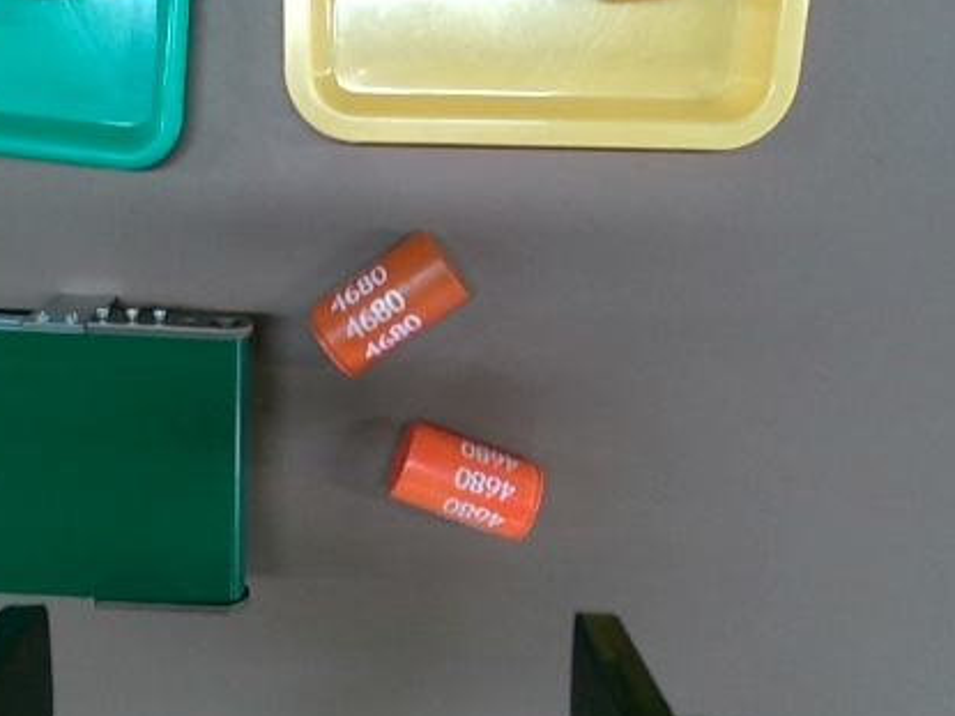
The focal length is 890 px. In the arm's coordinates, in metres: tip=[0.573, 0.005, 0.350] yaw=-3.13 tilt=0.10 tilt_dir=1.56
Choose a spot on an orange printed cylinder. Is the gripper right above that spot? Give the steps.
Orange printed cylinder: at (380, 307)
Spot straight below the gripper: (353, 290)
Offset right in the picture ~ 0.015 m
Offset up in the picture ~ -0.009 m
Picture right, in the arm's axes = (cos(yaw), sin(yaw)) = (cos(-3.13), sin(-3.13)) = (-1.000, -0.012)
Picture up, in the arm's axes = (-sin(yaw), cos(yaw)) = (0.012, -1.000)
Move = offset right * picture right + offset up * picture up = 0.015 * (-1.000, -0.012) + (-0.009) * (0.012, -1.000) = (-0.015, 0.009) m
Goal = tip + move = (0.573, 0.005) + (-0.015, 0.009) = (0.558, 0.014) m
Distance to move = sqrt((-0.015)**2 + 0.009**2) = 0.017 m
Lined up (within 0.02 m)? 0.017 < 0.02, so yes
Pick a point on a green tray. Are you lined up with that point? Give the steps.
Green tray: at (74, 77)
Spot straight below the gripper: (353, 290)
Offset right in the picture ~ -0.150 m
Offset up in the picture ~ 0.116 m
Picture right, in the arm's axes = (cos(yaw), sin(yaw)) = (cos(-3.13), sin(-3.13)) = (-1.000, -0.012)
Picture up, in the arm's axes = (-sin(yaw), cos(yaw)) = (0.012, -1.000)
Move = offset right * picture right + offset up * picture up = -0.150 * (-1.000, -0.012) + 0.116 * (0.012, -1.000) = (0.151, -0.114) m
Goal = tip + move = (0.573, 0.005) + (0.151, -0.114) = (0.724, -0.109) m
Distance to move = sqrt(0.151**2 + (-0.114)**2) = 0.189 m
Lined up (within 0.02 m)? 0.189 >= 0.02, so no
